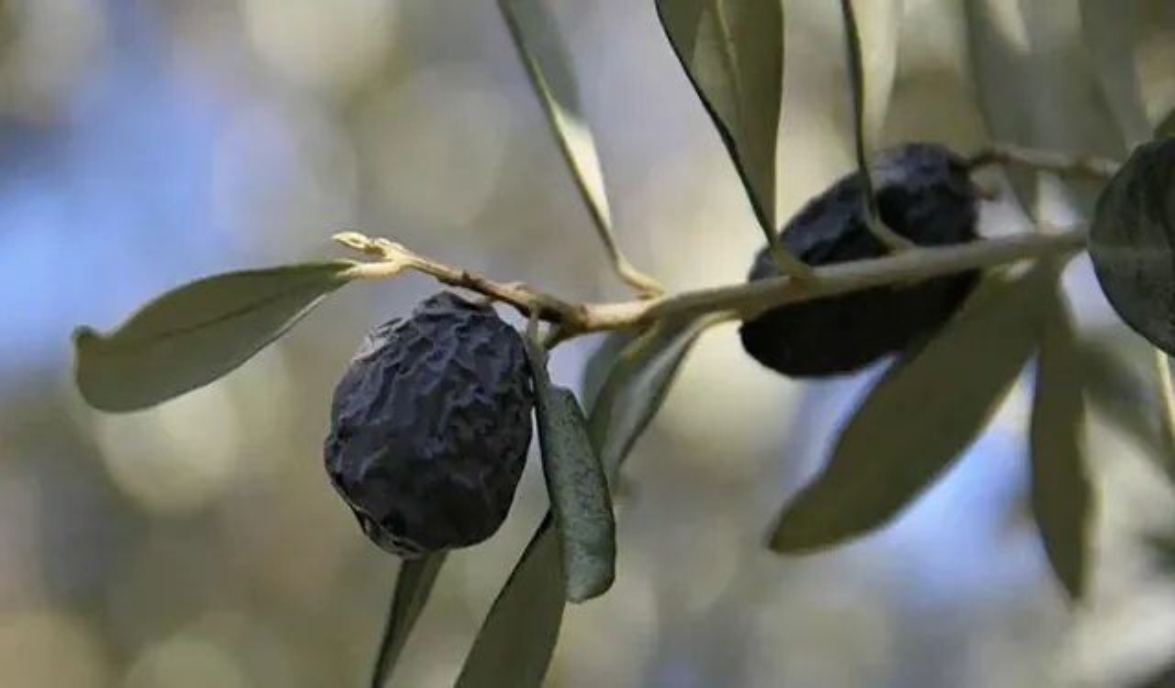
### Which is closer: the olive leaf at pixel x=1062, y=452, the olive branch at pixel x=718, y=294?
Pretty sure it's the olive branch.

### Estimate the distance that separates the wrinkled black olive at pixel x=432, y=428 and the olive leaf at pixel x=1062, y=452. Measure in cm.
7.7 cm or so.

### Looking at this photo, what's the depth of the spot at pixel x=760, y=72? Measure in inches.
It's about 6.6 in away.

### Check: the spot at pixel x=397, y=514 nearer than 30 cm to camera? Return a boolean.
True

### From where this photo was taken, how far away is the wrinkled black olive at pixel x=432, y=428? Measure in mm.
Approximately 155 mm.

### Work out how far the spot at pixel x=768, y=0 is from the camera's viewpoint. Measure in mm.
It's 166 mm away.

